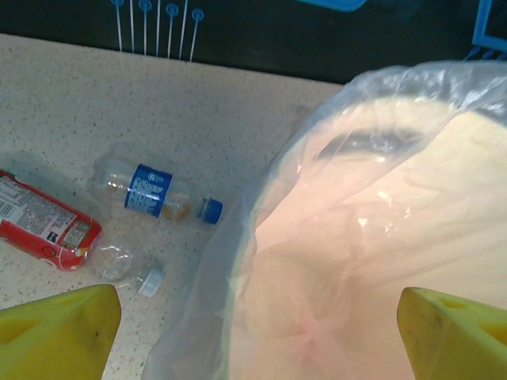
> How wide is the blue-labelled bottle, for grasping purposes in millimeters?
51 millimeters
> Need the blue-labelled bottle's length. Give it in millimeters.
156 millimeters
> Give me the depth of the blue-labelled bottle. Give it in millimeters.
353 millimeters
